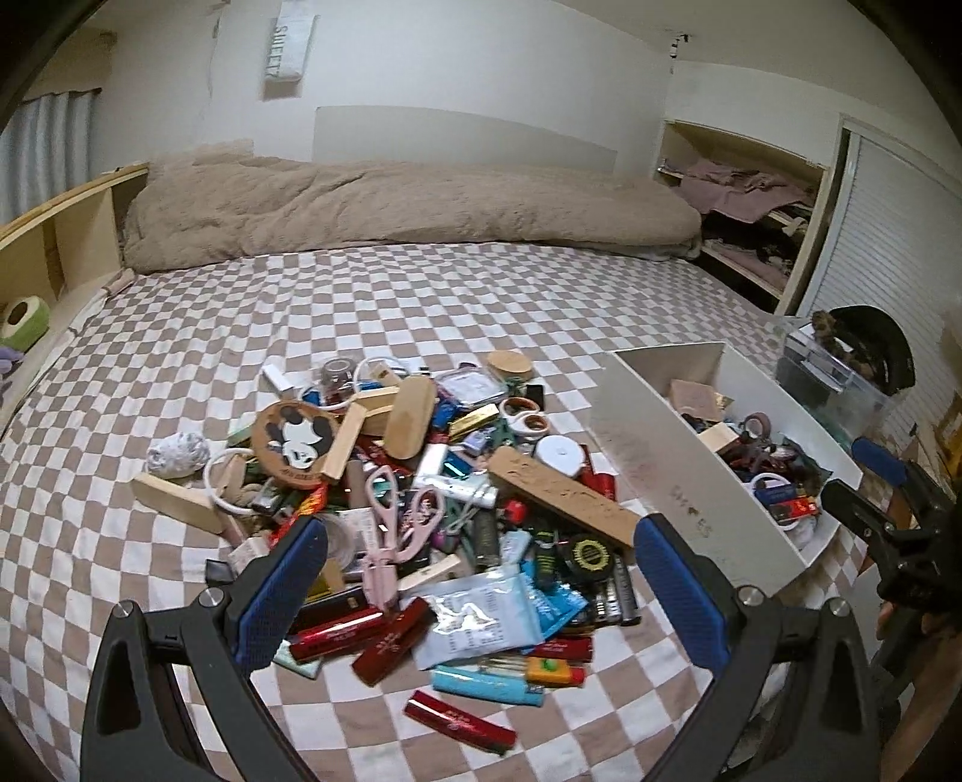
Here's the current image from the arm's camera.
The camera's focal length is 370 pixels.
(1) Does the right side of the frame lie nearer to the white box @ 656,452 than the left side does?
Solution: yes
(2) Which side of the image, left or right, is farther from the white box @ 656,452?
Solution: left
